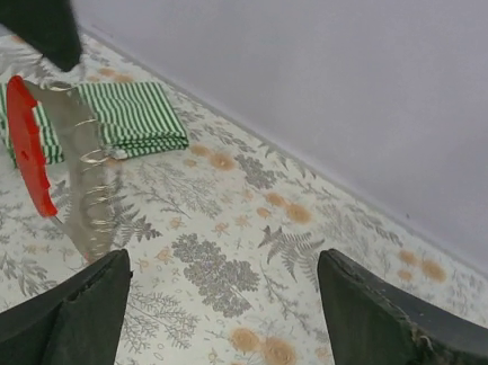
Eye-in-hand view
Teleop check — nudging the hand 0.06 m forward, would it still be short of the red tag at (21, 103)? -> yep
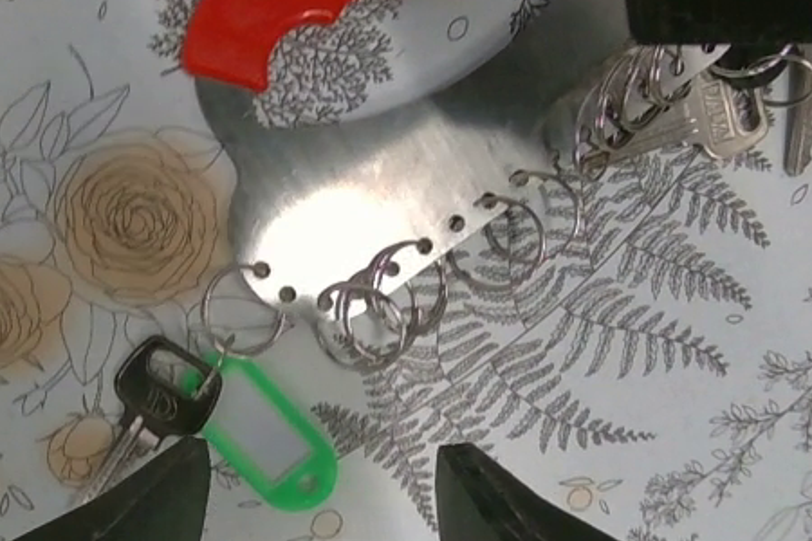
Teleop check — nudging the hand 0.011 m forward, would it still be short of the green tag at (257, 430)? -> yep
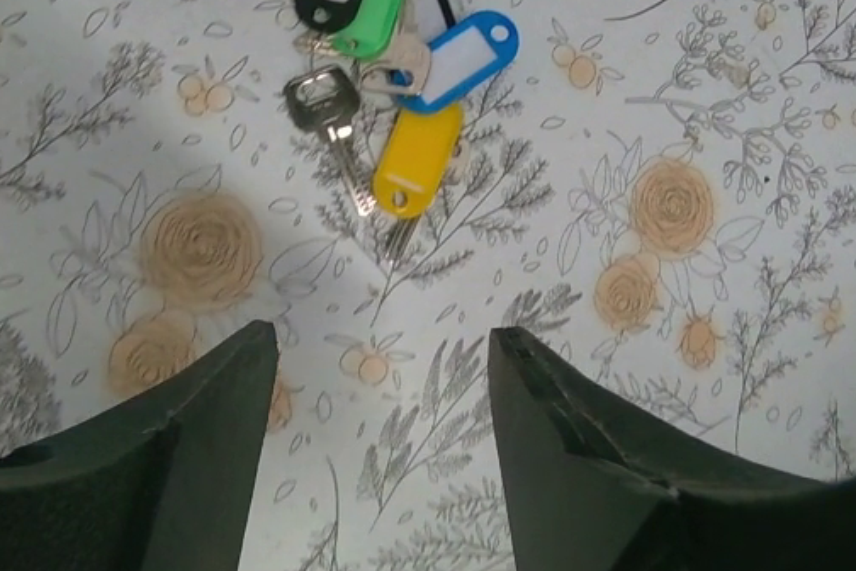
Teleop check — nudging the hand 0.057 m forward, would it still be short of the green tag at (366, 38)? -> yep
